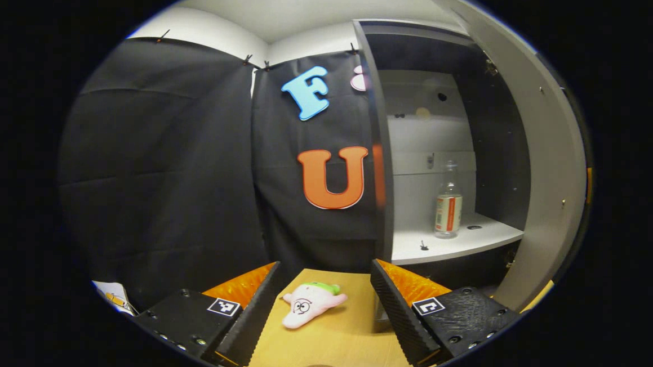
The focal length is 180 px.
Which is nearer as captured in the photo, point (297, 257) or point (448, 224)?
point (448, 224)

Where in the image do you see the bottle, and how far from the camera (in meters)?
(448, 202), 0.327 meters

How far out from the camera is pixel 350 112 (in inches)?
29.93

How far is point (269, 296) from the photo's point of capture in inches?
3.86

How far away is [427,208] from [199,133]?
3.125 ft

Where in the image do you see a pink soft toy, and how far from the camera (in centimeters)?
(309,304), 42.6 centimeters

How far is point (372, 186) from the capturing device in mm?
726

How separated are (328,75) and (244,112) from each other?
0.49 m

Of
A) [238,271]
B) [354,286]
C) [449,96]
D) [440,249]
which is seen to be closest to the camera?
[440,249]

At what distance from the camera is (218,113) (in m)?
0.69

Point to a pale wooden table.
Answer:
[338,340]

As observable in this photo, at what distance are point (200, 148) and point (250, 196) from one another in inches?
14.09

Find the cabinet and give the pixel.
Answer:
(417, 48)

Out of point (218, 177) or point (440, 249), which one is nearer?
point (440, 249)

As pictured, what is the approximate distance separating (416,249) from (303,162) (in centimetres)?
63.2

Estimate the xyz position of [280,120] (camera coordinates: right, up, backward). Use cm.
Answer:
(-23.3, 36.5, -84.3)

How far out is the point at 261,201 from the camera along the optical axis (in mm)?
875

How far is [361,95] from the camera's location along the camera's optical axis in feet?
2.44

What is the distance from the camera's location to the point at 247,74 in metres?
0.78

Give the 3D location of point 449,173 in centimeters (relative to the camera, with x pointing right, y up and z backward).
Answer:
(27.7, 2.7, -33.8)

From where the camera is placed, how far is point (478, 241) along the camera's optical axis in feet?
0.87
